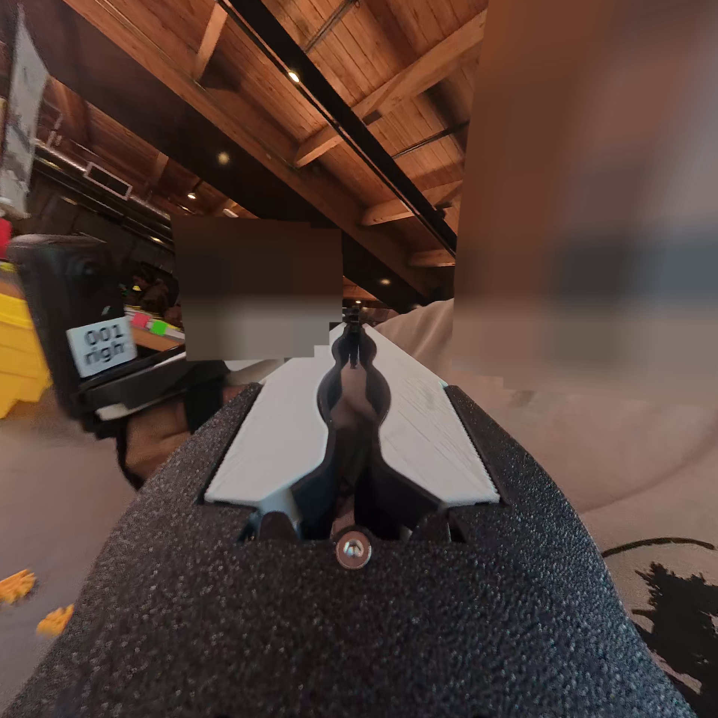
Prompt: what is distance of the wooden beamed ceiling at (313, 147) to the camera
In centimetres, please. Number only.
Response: 349.9

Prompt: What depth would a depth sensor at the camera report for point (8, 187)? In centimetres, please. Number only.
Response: 76.9

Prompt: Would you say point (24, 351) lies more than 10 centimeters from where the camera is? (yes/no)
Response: Yes.

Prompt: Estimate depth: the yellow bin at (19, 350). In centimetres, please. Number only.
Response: 30.1

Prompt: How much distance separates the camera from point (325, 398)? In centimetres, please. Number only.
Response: 9.3

